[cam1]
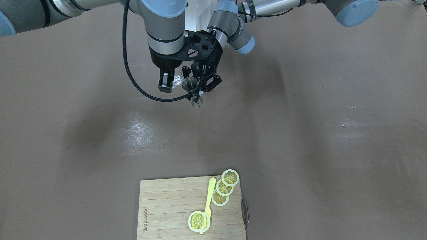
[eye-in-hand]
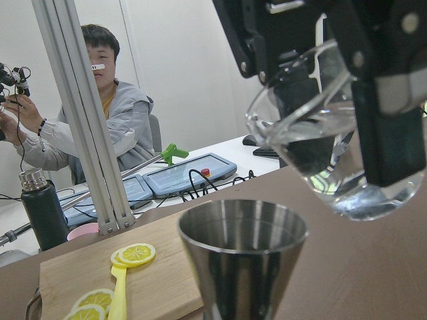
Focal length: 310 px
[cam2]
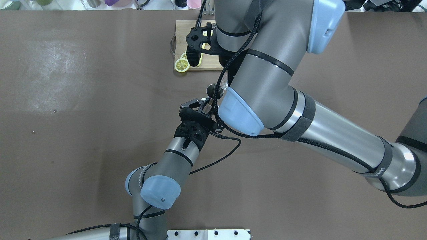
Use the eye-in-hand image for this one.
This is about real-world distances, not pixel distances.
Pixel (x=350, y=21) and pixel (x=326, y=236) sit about 44.7 cm from each other.
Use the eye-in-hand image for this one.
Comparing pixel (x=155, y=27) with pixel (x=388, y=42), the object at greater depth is pixel (x=155, y=27).
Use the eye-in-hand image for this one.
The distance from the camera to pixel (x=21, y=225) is 96.9 cm.
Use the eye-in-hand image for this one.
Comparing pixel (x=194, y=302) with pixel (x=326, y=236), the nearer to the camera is pixel (x=194, y=302).
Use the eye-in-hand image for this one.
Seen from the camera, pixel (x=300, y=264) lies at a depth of 44.5 cm.
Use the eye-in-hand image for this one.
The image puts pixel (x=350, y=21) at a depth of 10.3 cm.
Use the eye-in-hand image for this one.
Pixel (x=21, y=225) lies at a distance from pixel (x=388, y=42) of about 111.6 cm.
